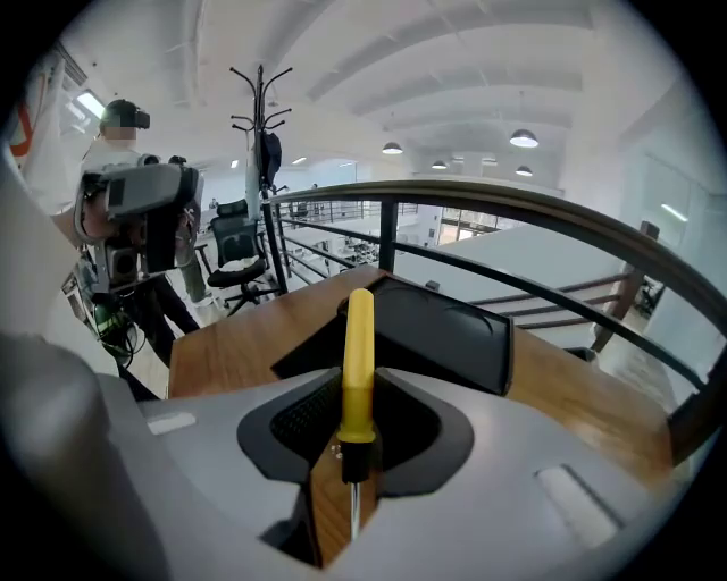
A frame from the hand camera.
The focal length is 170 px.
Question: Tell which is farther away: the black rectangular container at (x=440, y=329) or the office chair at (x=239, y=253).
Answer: The office chair

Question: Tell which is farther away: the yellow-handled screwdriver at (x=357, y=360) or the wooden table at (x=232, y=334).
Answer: The wooden table

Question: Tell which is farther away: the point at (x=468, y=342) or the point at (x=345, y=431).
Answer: The point at (x=468, y=342)

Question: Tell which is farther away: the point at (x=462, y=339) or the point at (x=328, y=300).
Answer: The point at (x=328, y=300)

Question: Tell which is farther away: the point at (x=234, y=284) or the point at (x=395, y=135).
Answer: The point at (x=395, y=135)

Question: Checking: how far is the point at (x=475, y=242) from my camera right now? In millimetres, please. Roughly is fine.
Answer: Approx. 1565 millimeters

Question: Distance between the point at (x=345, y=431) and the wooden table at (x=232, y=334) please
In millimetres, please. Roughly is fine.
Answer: Approx. 344 millimeters

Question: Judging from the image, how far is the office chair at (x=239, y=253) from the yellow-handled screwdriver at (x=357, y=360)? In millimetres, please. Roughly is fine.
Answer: Approx. 2079 millimeters

